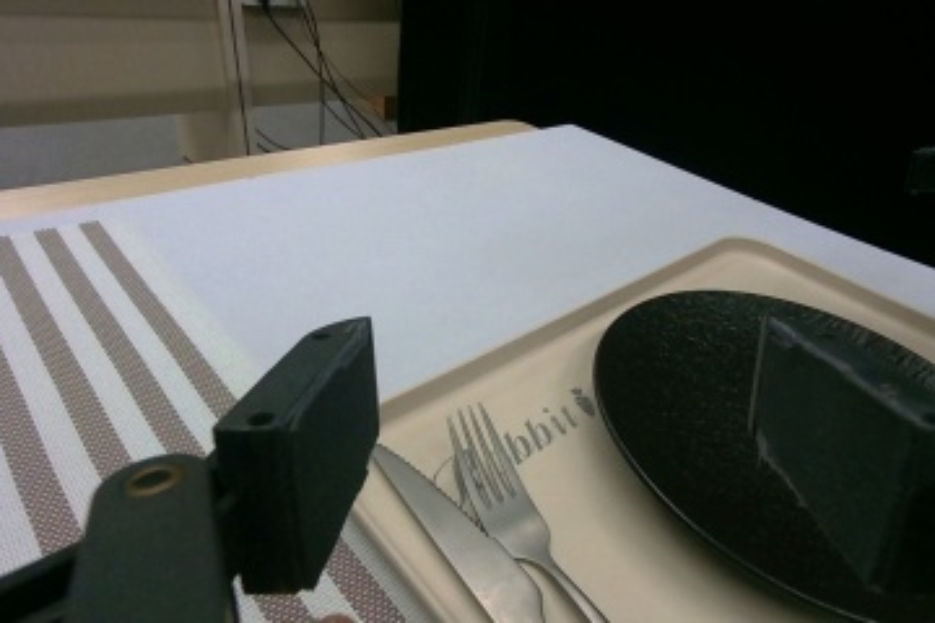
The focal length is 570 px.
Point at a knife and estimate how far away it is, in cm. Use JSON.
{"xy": [494, 577], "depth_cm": 20.1}
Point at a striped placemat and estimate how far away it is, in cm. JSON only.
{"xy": [107, 377], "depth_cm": 25.8}
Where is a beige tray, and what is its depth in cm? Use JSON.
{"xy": [655, 577], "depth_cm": 21.1}
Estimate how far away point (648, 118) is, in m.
1.23
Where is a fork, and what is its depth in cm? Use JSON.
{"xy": [510, 515], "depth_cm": 22.4}
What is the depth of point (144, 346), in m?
0.28
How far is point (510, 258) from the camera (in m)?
0.41
